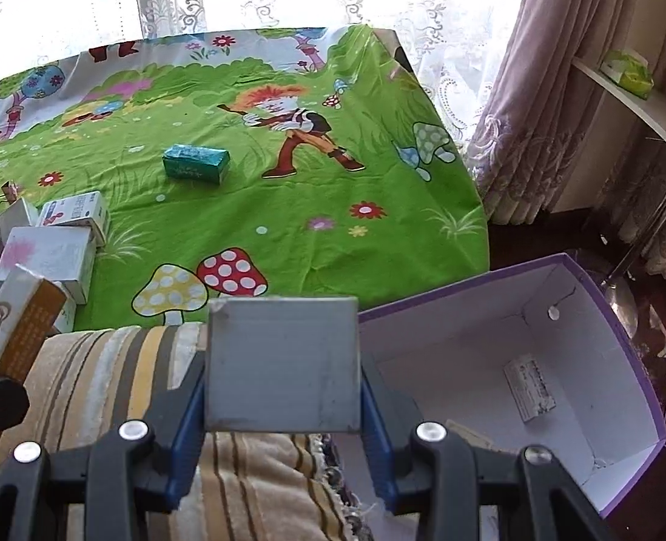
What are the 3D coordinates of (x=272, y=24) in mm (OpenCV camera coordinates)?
(-112, -523, 662)

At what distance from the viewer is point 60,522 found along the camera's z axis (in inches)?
2.02

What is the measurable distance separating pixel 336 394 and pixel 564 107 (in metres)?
1.11

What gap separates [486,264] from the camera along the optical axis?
347mm

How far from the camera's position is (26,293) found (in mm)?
96

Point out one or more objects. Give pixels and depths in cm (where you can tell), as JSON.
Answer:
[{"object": "teal pack", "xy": [196, 164], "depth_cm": 36.7}, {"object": "green cartoon cloth", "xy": [278, 224], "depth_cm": 35.0}, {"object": "grey square box", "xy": [281, 364], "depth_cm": 10.0}, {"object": "open purple bin", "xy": [606, 310]}, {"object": "label", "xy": [529, 389], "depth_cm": 34.9}]

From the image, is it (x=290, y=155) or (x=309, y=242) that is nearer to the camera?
(x=309, y=242)

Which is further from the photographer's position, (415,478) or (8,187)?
(8,187)

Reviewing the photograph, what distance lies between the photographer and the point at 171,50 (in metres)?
0.58

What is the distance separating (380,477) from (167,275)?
0.27 metres

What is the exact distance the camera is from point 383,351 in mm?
355

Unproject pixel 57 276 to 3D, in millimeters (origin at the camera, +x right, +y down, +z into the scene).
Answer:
(-223, 6, 244)

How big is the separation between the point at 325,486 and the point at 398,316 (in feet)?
0.57

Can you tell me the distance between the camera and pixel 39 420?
0.12 metres

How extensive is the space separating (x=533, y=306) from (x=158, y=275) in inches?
16.50

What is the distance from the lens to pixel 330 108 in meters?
0.52

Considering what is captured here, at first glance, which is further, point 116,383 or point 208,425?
point 116,383

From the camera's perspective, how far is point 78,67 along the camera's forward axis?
528 millimetres
